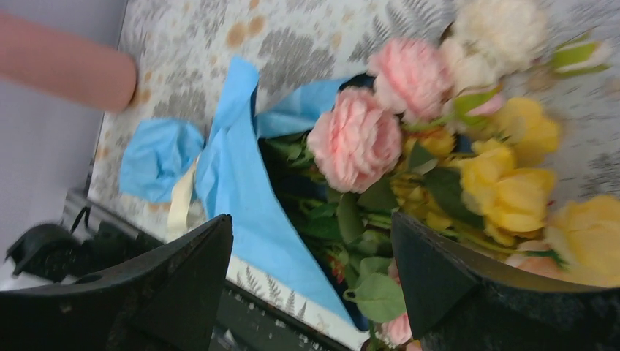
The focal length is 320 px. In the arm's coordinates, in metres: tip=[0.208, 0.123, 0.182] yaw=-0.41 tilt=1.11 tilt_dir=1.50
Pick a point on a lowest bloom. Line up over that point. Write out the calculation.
Lowest bloom: pixel (354, 137)
Where the gripper would land: (418, 218)
Offset right in the picture ≈ -0.015 m
Offset up in the picture ≈ 0.059 m
Picture right, in the arm's axes = (cos(yaw), sin(yaw)) = (cos(-0.41), sin(-0.41)) = (0.917, -0.399)
Picture up, in the arm's axes = (-sin(yaw), cos(yaw)) = (0.399, 0.917)
Move = offset right · picture right + offset up · picture up = -0.015 · (0.917, -0.399) + 0.059 · (0.399, 0.917) = (0.010, 0.060) m
Goal = tip + move = (0.208, 0.123) + (0.010, 0.060) = (0.218, 0.183) m
Distance to move = √(0.010² + 0.060²) = 0.061 m
Already lined up (within 0.02 m)? 0.061 ≥ 0.02, so no
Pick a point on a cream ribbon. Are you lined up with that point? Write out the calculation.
Cream ribbon: pixel (183, 186)
Where the gripper would land: (418, 218)
Offset right in the picture ≈ -0.273 m
Offset up in the picture ≈ 0.043 m
Picture right, in the arm's axes = (cos(yaw), sin(yaw)) = (cos(-0.41), sin(-0.41)) = (0.917, -0.399)
Picture up, in the arm's axes = (-sin(yaw), cos(yaw)) = (0.399, 0.917)
Move = offset right · picture right + offset up · picture up = -0.273 · (0.917, -0.399) + 0.043 · (0.399, 0.917) = (-0.233, 0.148) m
Goal = tip + move = (0.208, 0.123) + (-0.233, 0.148) = (-0.025, 0.271) m
Distance to move = √((-0.233)² + 0.148²) = 0.276 m
Lined up (within 0.02 m)? 0.276 ≥ 0.02, so no
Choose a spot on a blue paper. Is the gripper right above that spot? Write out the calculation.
Blue paper: pixel (167, 144)
Where the gripper would land: (418, 218)
Offset right in the picture ≈ -0.313 m
Offset up in the picture ≈ 0.103 m
Picture right, in the arm's axes = (cos(yaw), sin(yaw)) = (cos(-0.41), sin(-0.41)) = (0.917, -0.399)
Picture up, in the arm's axes = (-sin(yaw), cos(yaw)) = (0.399, 0.917)
Move = offset right · picture right + offset up · picture up = -0.313 · (0.917, -0.399) + 0.103 · (0.399, 0.917) = (-0.246, 0.219) m
Goal = tip + move = (0.208, 0.123) + (-0.246, 0.219) = (-0.038, 0.342) m
Distance to move = √((-0.246)² + 0.219²) = 0.329 m
Lined up (within 0.02 m)? 0.329 ≥ 0.02, so no
